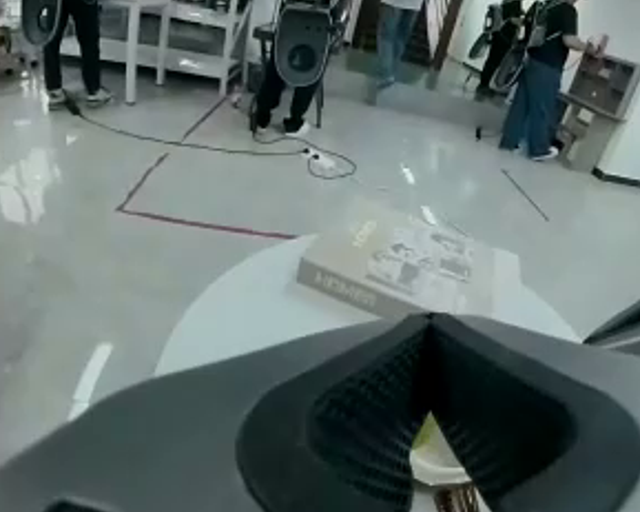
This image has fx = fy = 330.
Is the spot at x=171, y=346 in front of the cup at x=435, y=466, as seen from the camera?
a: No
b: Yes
a

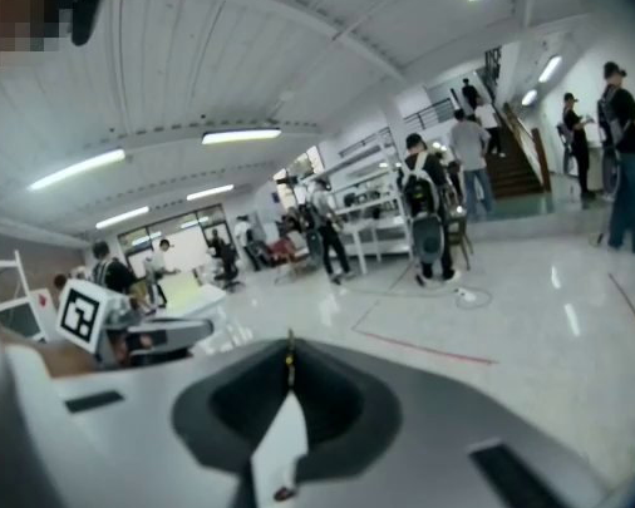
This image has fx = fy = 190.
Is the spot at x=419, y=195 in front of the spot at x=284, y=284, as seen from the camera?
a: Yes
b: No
a

